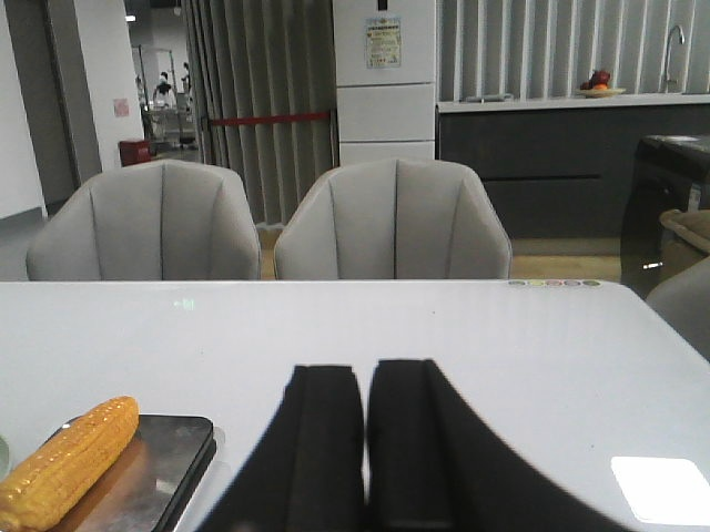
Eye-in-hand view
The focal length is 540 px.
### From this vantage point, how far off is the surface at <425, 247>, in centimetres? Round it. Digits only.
117

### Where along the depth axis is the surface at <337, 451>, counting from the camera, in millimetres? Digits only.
88

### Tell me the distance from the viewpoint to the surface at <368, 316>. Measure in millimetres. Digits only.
772

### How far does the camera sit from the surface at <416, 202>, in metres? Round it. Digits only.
1.17

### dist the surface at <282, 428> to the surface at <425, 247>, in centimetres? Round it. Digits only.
109

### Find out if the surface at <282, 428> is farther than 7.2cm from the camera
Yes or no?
Yes

